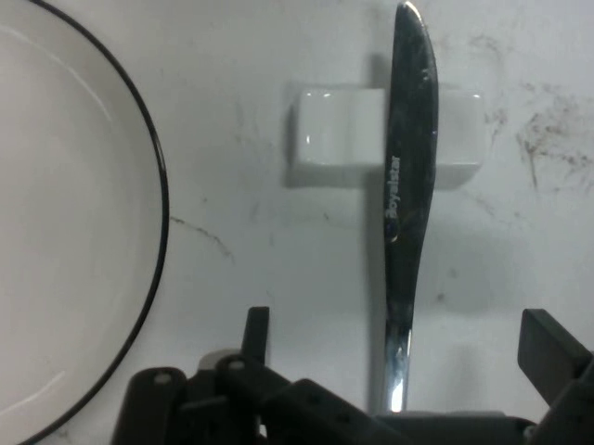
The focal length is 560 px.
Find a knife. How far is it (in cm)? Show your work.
Location: (411, 139)
Endpoints: (383, 205), (429, 208)
Apparent span = sqrt((429 - 383)^2 + (208 - 205)^2) = 46 px
Physical span ≈ 1.7 cm
Distance from the camera = focal length * physical span / apparent span = 560 * 1.7 / 46 = 20.7 cm
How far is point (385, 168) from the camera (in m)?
0.219
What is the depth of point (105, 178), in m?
0.232
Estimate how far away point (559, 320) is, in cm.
23.0
